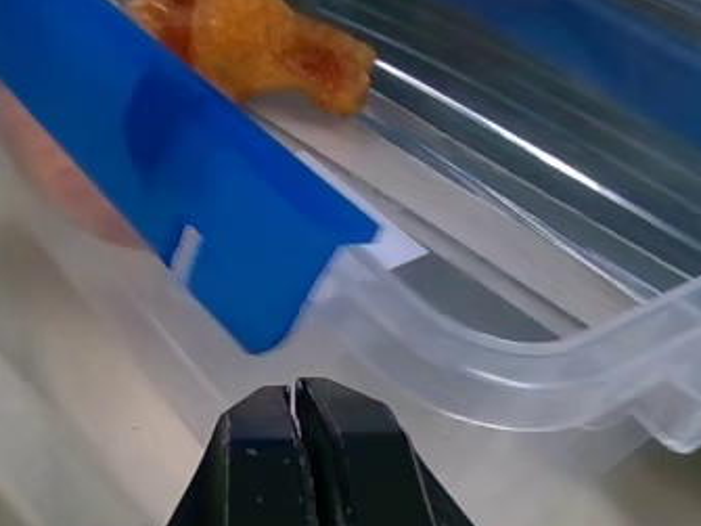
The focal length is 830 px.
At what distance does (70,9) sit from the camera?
0.14 metres

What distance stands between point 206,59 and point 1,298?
0.09 metres

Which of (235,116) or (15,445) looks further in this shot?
(15,445)

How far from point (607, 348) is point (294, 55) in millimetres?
167

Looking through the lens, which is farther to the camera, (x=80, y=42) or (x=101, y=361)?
(x=101, y=361)

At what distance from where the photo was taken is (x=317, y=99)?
0.856 feet

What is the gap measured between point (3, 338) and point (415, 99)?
0.519 feet

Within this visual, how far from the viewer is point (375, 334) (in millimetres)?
111

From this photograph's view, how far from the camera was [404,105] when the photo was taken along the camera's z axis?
0.29 meters

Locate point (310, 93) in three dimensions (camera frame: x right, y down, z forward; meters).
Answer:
(-0.013, -0.052, 0.260)

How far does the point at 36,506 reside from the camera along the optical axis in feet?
0.57

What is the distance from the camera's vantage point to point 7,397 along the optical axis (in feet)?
0.64

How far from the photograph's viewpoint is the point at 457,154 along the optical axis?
0.27 meters

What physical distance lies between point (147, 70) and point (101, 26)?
0.01 metres

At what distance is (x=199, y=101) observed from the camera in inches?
4.98

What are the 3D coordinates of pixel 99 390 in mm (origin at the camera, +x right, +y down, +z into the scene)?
(-64, 32, 202)

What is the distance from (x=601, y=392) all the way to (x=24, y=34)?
113mm

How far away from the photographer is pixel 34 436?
0.613ft

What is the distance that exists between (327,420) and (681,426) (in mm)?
74

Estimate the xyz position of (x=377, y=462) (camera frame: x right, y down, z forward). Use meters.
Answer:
(0.002, 0.017, 0.071)
